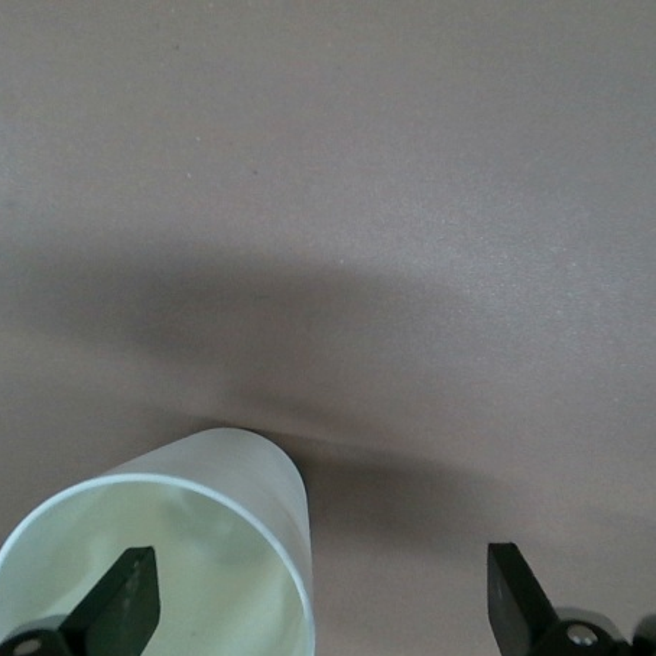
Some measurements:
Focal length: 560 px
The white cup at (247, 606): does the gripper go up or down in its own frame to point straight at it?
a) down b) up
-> a
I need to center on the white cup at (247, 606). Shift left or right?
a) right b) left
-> b
